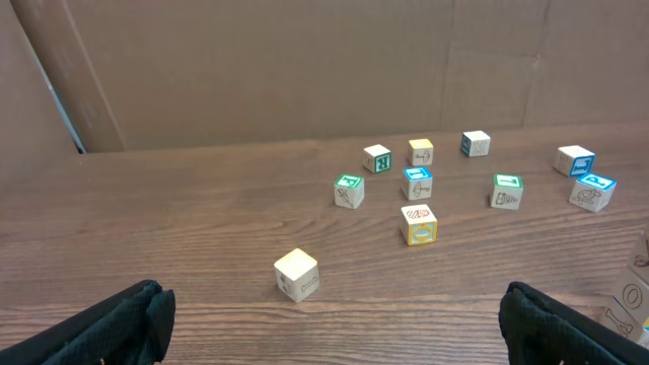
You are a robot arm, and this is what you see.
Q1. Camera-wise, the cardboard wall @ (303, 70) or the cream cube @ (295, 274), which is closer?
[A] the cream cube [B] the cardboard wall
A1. A

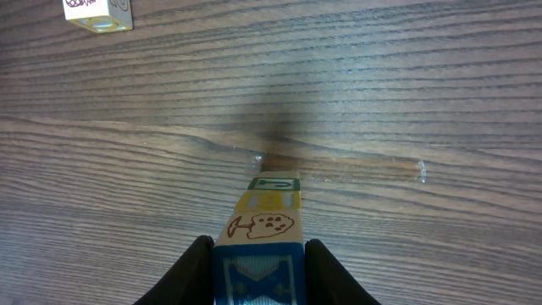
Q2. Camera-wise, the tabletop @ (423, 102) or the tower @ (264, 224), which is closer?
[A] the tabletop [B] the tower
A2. B

